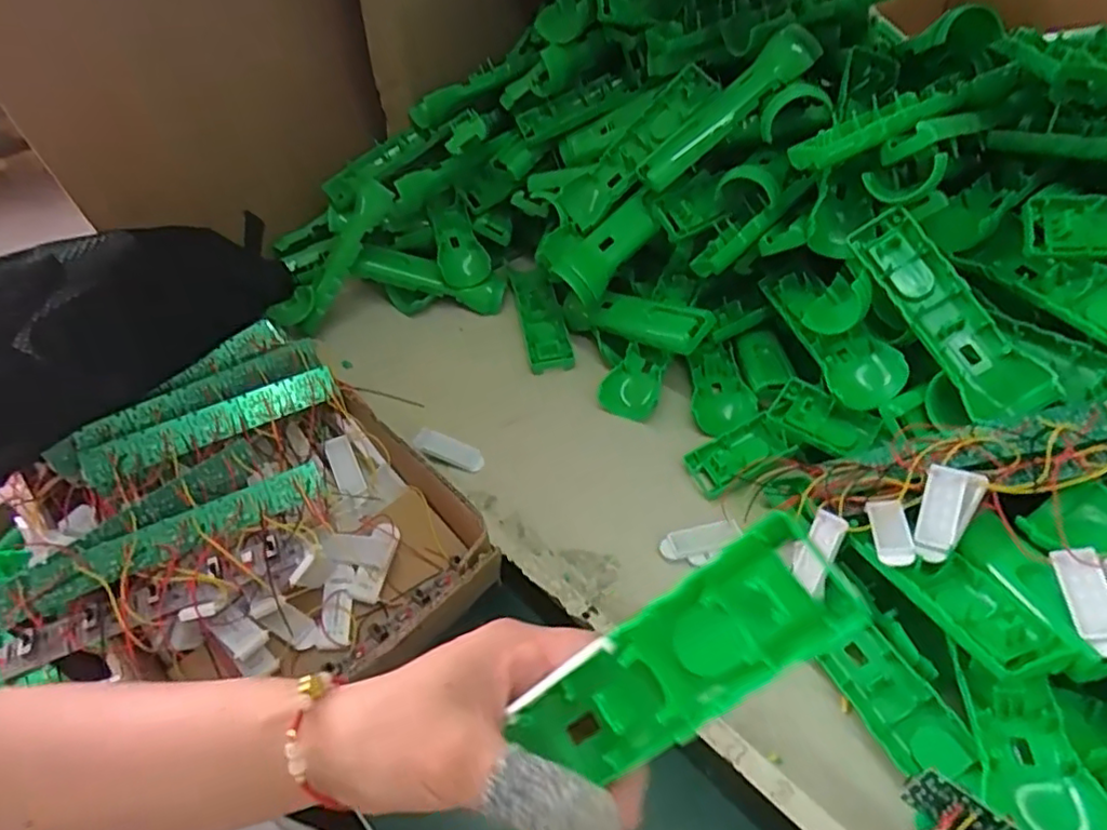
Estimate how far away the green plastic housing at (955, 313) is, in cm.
44.8
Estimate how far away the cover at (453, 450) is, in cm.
53.4
